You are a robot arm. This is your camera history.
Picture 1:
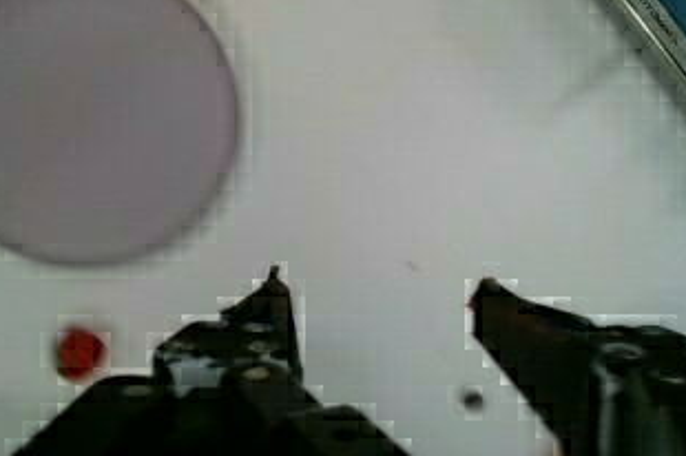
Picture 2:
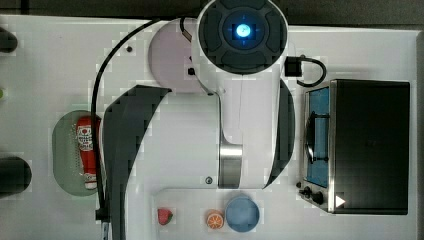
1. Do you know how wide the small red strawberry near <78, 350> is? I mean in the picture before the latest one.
approximately 1.7 in
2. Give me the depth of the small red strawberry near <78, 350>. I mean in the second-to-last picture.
approximately 21.9 in
